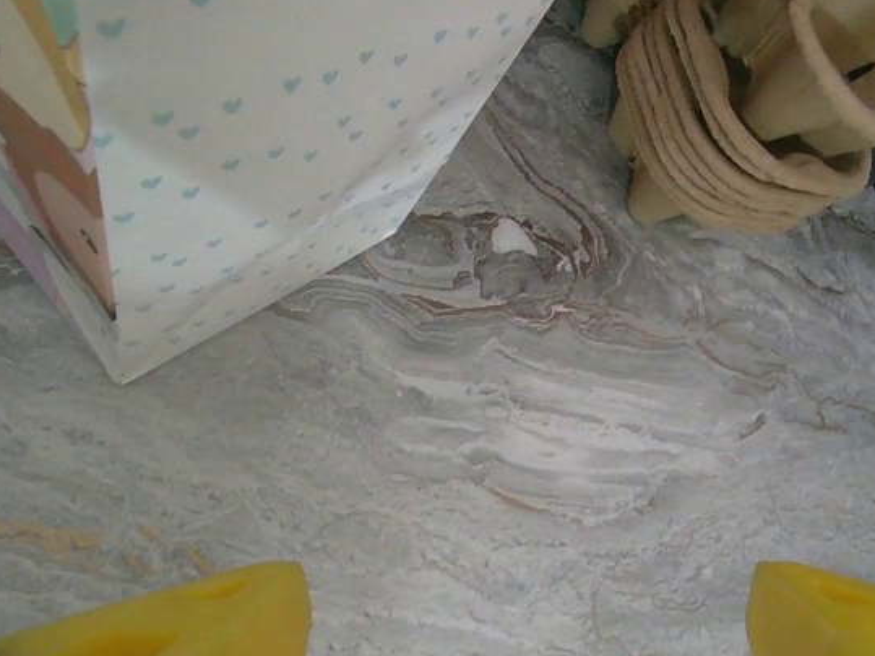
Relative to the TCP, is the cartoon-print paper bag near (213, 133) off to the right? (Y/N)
N
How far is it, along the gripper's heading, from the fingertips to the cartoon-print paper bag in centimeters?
Approx. 4.4 cm
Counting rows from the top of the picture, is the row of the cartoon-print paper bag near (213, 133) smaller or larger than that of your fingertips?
Smaller
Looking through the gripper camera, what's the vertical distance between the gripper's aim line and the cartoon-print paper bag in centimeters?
Up by 6.0 cm
